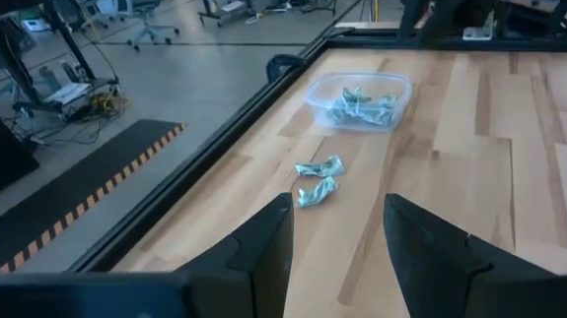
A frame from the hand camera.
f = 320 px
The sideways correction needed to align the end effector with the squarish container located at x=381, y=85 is 96mm to the right.
